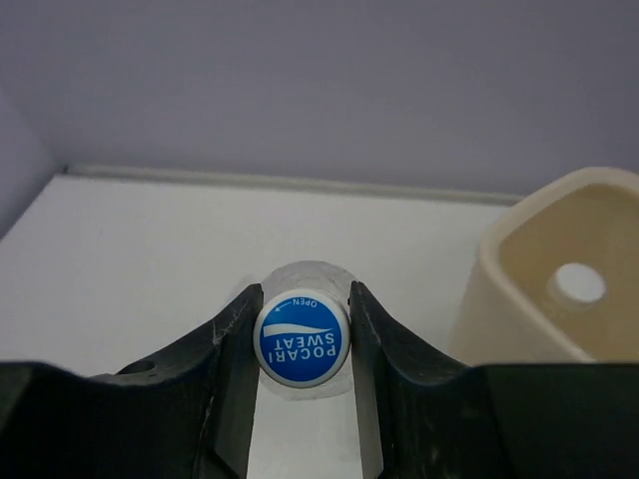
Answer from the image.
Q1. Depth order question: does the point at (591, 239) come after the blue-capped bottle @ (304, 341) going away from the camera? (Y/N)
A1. Y

